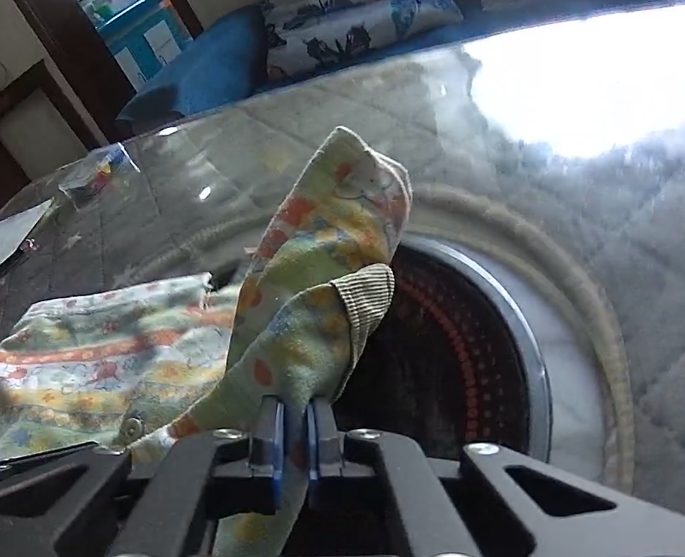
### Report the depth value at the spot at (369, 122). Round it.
0.36 m

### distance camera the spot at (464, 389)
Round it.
0.19 m

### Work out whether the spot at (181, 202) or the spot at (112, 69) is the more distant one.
The spot at (112, 69)

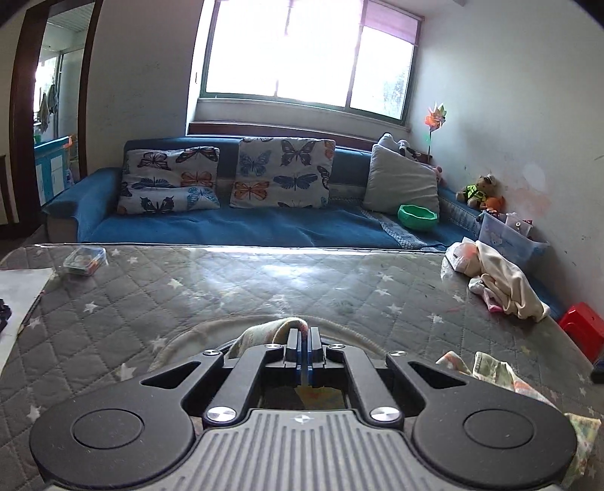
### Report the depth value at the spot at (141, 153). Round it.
1.41 m

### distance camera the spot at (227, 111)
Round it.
2.09 m

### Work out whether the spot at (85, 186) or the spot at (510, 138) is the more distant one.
The spot at (510, 138)

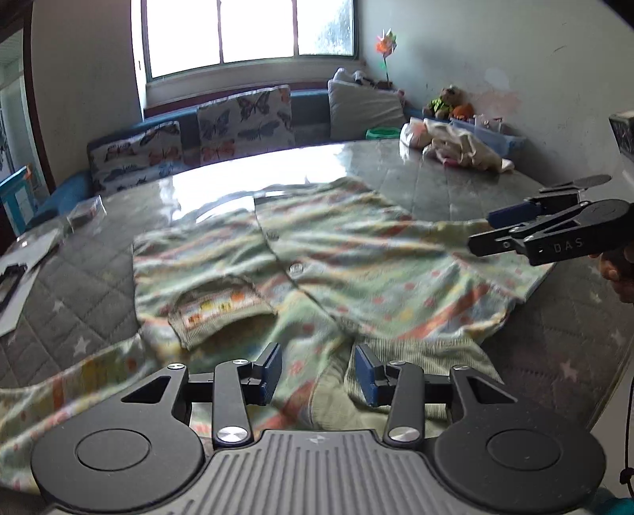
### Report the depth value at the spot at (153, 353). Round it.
0.18 m

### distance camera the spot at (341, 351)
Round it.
0.19 m

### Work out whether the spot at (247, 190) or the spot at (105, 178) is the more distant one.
The spot at (105, 178)

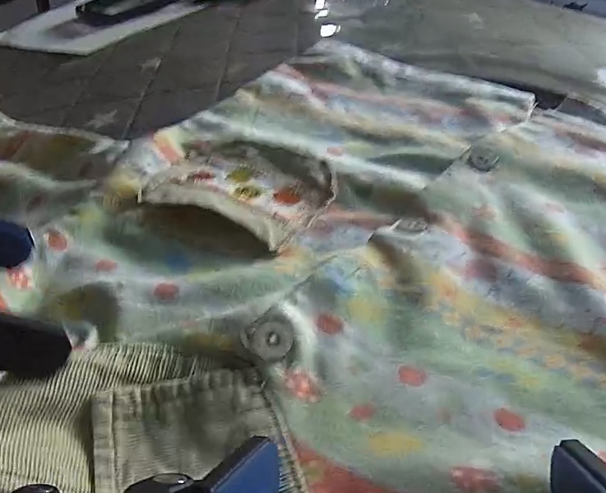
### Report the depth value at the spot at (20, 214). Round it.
0.28 m

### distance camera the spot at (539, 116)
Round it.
0.35 m

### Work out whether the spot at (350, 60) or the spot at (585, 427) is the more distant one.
The spot at (350, 60)

